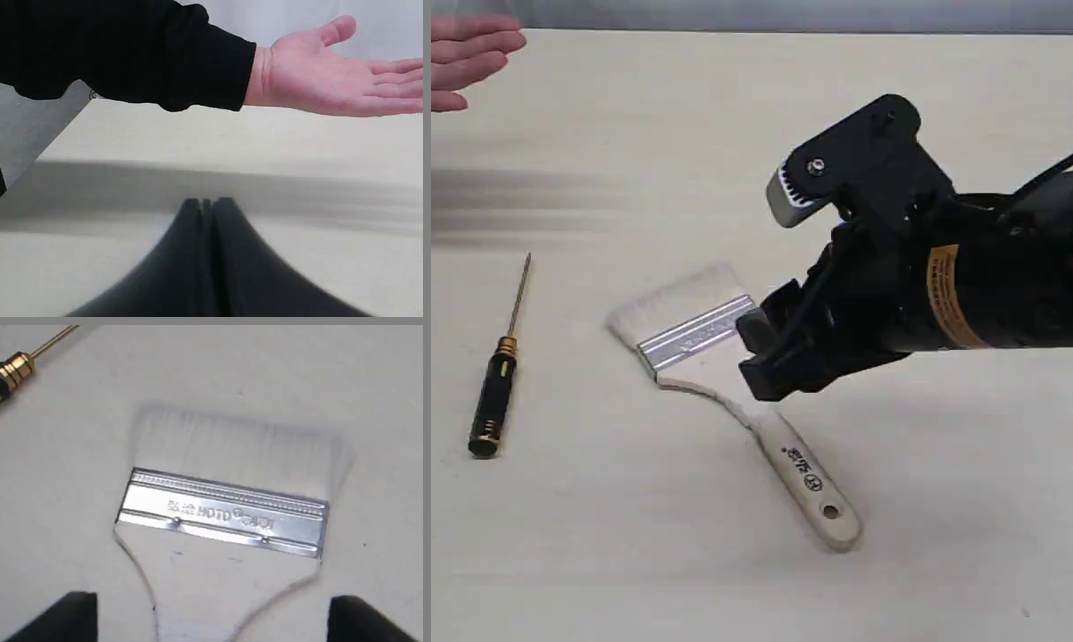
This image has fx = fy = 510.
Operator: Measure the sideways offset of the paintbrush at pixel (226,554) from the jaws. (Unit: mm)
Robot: 7 millimetres right.
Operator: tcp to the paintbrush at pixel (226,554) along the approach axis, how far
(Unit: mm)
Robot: About 106 millimetres.
